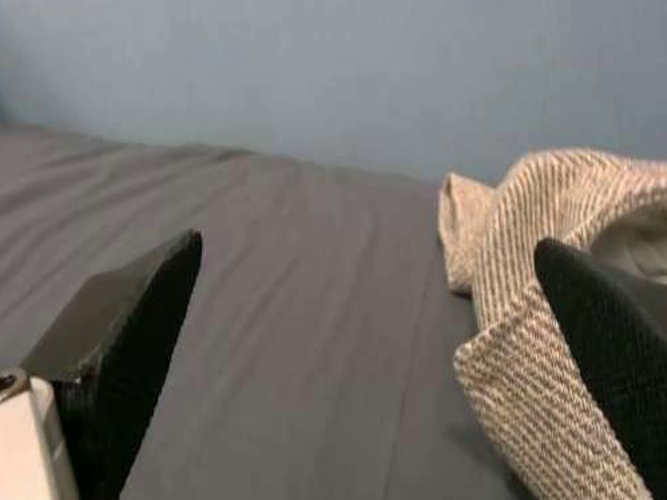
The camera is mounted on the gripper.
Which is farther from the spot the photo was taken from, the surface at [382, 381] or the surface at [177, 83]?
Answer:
The surface at [177, 83] is more distant.
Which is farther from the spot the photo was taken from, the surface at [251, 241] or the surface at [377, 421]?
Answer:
The surface at [251, 241] is more distant.
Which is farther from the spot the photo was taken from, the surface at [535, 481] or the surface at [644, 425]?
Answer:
The surface at [535, 481] is more distant.
